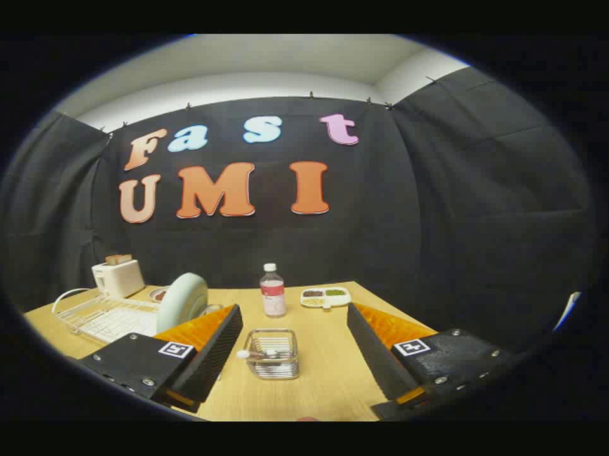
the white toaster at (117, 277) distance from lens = 47.5 centimetres
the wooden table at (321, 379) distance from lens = 23.6 centimetres
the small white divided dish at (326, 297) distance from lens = 61.8 centimetres
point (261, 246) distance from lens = 81.7 centimetres
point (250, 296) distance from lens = 68.7 centimetres
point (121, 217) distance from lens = 73.3 centimetres
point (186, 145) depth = 79.0 centimetres
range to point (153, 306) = 39.7 centimetres
